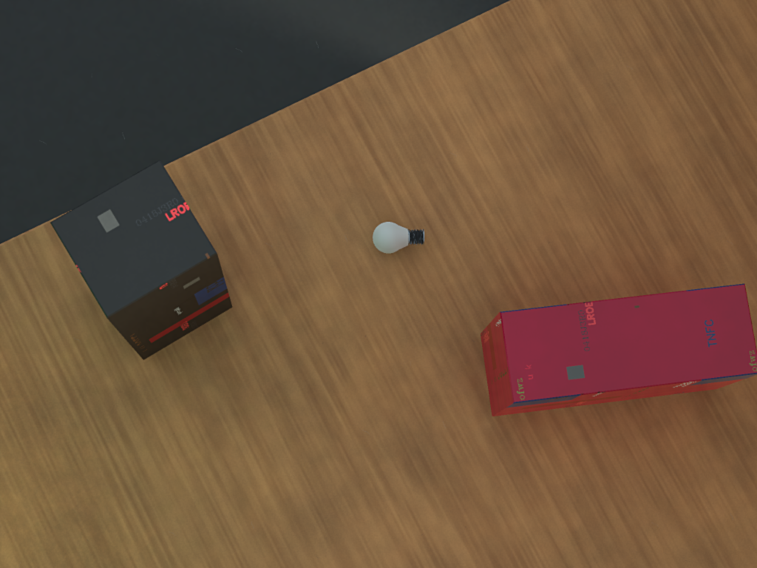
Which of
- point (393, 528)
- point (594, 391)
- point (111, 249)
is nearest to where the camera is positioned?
point (111, 249)

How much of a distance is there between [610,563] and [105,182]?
3.384 ft

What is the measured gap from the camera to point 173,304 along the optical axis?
2.734 feet

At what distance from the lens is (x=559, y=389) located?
0.863m

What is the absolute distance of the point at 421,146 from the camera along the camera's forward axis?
989mm

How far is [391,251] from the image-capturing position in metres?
0.957

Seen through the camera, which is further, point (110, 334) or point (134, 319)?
point (110, 334)

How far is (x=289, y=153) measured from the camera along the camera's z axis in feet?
3.220

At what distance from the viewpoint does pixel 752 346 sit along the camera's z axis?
876 mm

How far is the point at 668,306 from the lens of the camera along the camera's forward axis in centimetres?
87.7

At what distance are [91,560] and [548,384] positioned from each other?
13.32 inches

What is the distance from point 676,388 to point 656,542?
11.6 cm

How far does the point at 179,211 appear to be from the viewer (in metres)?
0.778

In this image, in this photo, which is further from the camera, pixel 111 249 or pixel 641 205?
pixel 641 205

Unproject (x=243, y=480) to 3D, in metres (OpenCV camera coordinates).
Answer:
(-0.095, 0.138, 0.935)

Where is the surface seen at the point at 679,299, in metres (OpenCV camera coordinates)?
(0.199, 0.010, 0.879)

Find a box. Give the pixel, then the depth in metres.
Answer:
(618, 349), 0.870 metres

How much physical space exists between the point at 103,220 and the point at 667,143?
0.444 m
